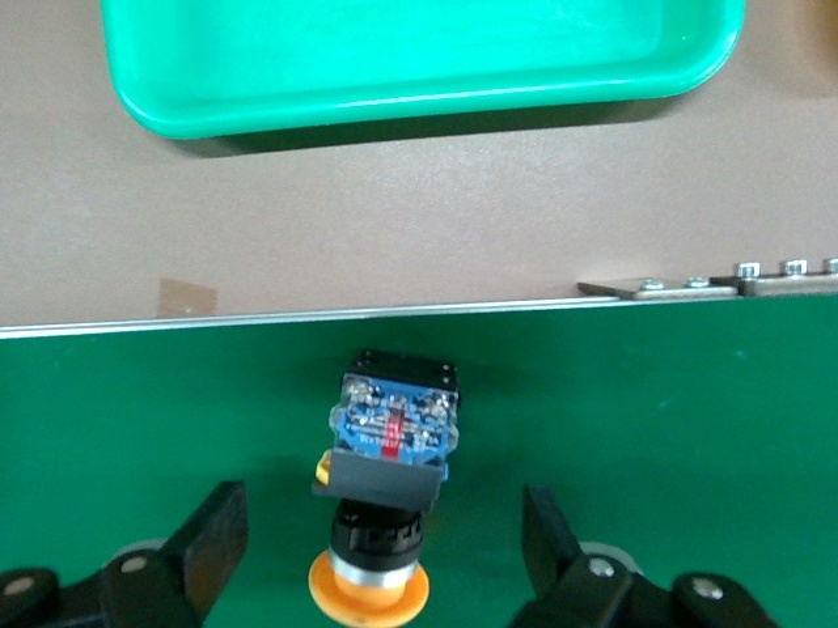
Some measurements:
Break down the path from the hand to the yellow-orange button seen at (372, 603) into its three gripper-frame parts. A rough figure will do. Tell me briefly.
0cm left, 2cm down and 2cm back in the gripper frame.
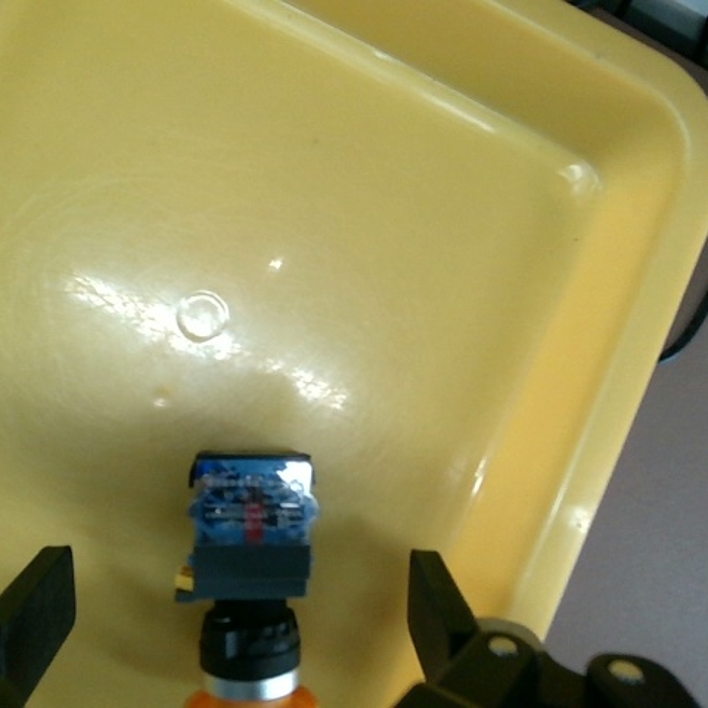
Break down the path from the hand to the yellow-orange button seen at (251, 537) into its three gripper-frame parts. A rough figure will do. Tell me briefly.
0cm right, 1cm up and 0cm back in the gripper frame.
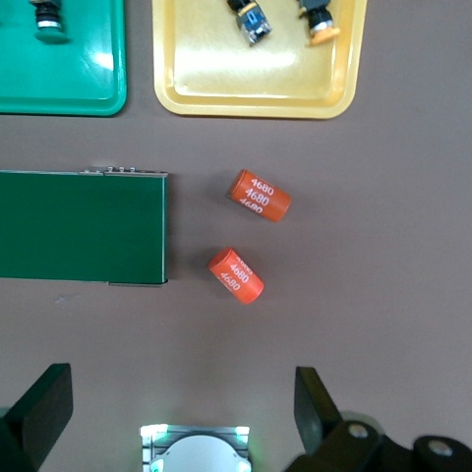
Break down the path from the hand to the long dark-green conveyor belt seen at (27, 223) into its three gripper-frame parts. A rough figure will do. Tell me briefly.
24cm left, 4cm up and 36cm forward in the gripper frame.
